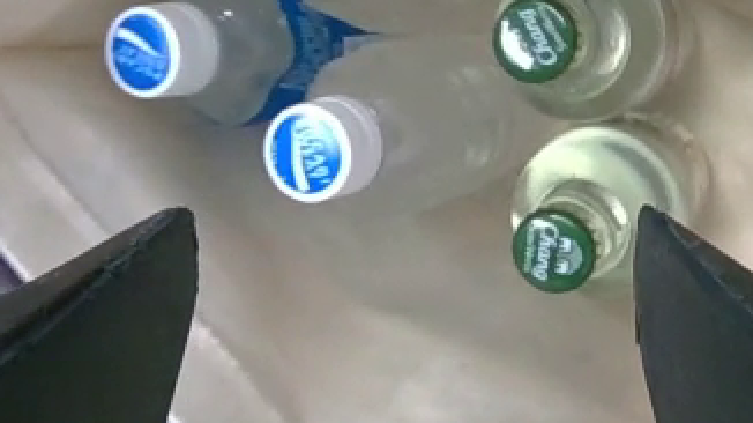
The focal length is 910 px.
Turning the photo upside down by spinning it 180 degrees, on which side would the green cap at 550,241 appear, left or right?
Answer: Left.
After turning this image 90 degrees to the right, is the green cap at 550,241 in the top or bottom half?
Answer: Bottom.
